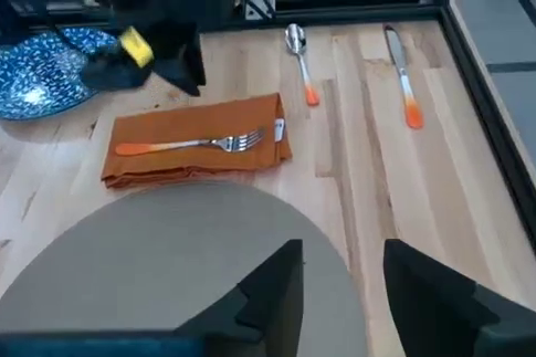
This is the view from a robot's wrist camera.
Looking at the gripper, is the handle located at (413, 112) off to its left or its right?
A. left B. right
B.
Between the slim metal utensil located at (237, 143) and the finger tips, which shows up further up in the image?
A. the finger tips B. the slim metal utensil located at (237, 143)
B.
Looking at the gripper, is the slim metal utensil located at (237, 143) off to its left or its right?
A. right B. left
B.
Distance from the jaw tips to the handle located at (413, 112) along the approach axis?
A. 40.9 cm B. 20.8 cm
A.
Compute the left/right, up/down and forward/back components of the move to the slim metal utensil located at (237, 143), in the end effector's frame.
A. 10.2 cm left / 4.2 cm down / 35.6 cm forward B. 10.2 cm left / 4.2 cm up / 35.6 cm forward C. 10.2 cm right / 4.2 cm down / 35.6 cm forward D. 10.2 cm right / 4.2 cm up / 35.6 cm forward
A.
